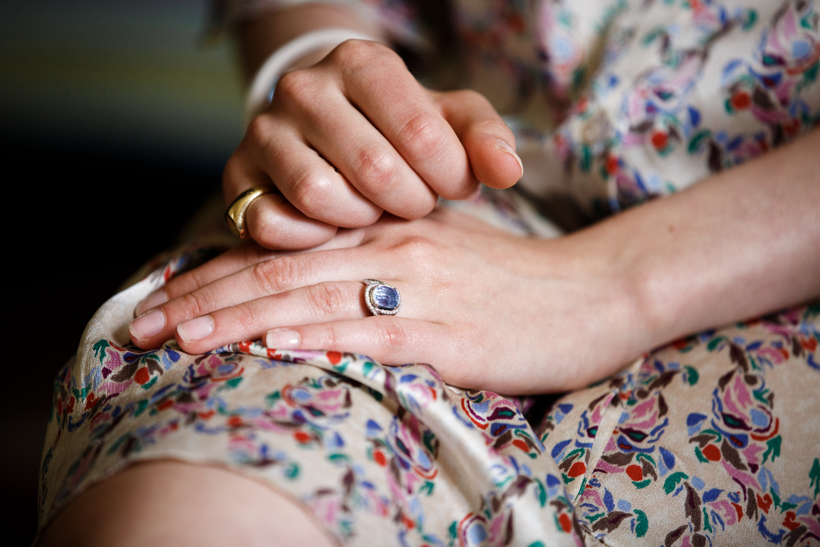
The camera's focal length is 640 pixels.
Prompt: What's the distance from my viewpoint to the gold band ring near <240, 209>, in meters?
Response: 0.229

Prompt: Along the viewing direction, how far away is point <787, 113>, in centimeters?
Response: 28.1

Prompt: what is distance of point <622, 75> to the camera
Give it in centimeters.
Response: 30.6

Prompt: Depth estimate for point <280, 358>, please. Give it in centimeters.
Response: 19.6

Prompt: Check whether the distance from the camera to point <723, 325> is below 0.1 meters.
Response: no

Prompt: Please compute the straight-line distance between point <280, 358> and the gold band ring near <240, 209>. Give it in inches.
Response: 2.5

